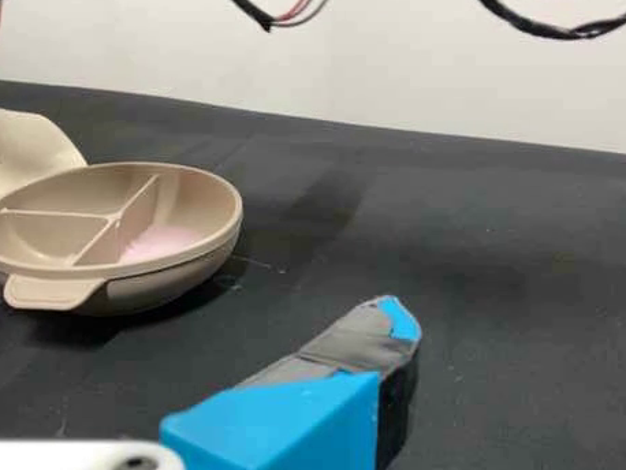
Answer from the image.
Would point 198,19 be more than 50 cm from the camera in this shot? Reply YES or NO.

YES

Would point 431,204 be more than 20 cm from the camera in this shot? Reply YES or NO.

YES

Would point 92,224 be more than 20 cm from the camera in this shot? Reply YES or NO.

YES

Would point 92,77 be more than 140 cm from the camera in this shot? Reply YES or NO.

NO

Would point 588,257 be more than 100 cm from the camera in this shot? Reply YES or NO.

NO

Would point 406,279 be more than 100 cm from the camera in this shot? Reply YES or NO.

NO

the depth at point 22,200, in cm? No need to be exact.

about 43 cm

